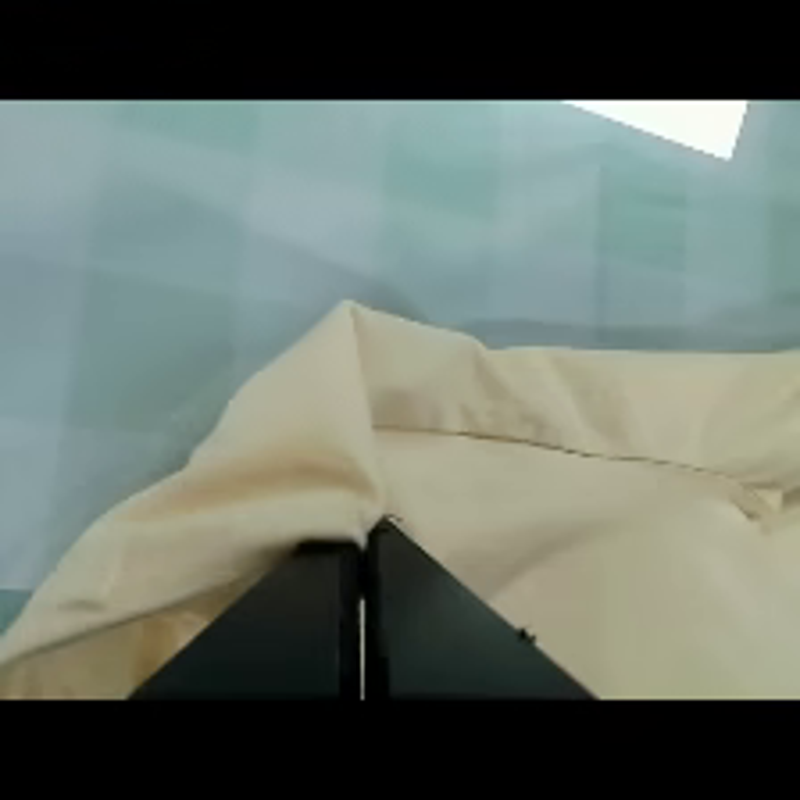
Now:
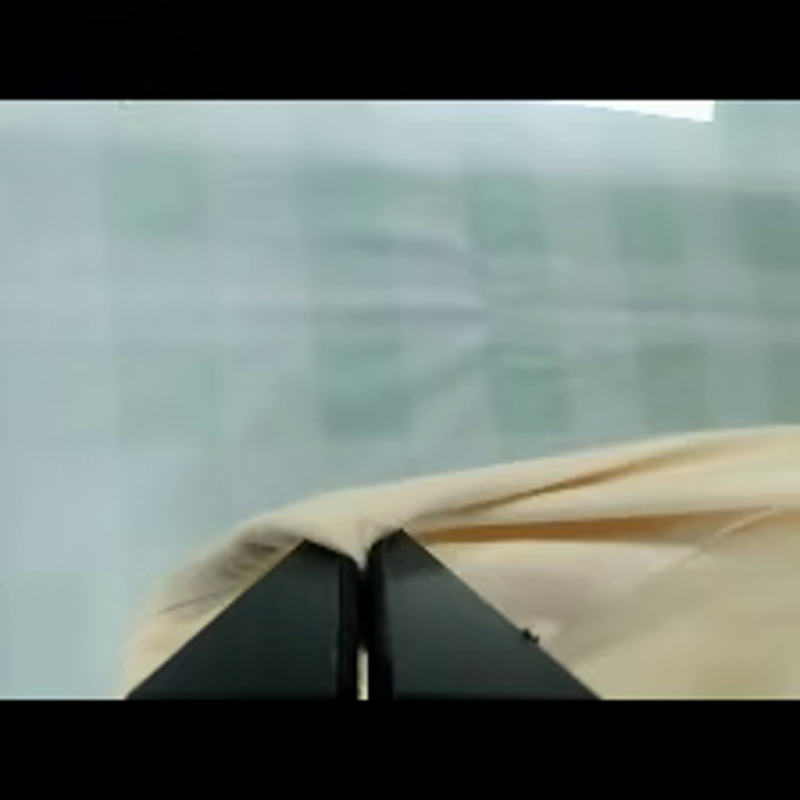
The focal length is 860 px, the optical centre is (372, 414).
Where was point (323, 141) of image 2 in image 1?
out of view
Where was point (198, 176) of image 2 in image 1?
out of view
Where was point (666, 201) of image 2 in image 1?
out of view
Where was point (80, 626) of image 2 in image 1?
out of view
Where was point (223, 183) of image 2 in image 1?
out of view
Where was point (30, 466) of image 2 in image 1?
out of view
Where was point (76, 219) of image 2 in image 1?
out of view
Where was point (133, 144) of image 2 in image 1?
out of view
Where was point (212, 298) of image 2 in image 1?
out of view
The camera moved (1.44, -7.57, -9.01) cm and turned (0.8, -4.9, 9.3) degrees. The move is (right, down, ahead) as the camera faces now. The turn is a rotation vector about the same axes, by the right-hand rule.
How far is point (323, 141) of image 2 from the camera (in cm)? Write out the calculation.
Match in image 1: out of view, so can't triangulate
Depth ≈ 35.7 cm
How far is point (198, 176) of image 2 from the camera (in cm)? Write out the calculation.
Match in image 1: out of view, so can't triangulate
Depth ≈ 33.7 cm
